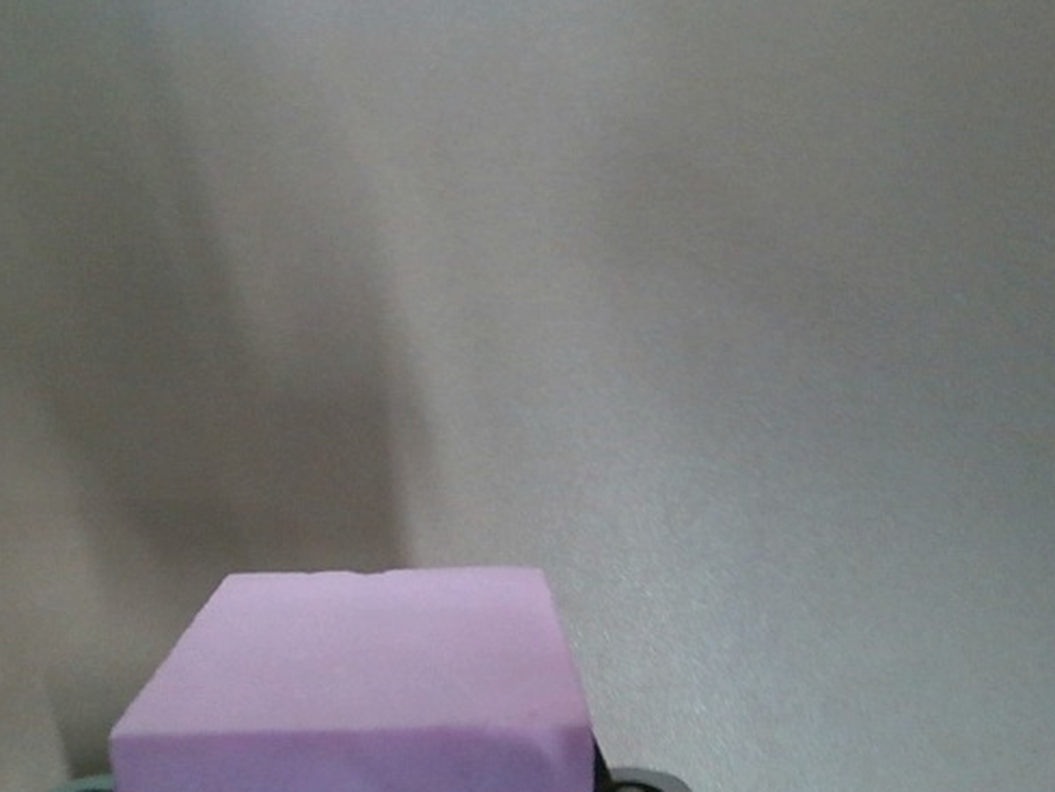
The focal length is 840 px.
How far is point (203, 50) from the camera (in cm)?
22.0
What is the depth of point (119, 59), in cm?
21.9
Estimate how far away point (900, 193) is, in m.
0.229
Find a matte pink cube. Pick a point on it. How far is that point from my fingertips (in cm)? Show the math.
Where the fingertips would meet: at (379, 715), depth ≈ 16.4 cm
Matte pink cube: at (354, 747), depth ≈ 10.3 cm
Forward = object depth − fingertip depth = 10.3 − 16.4 = -6.1 cm
Right of the fingertips ≈ 0.1 cm
Down from the fingertips ≈ -1.8 cm
Straight-line distance = √(forward² + right² + down²) = √((-6.1)² + 0.1² + (-1.8)²) = 6.4 cm
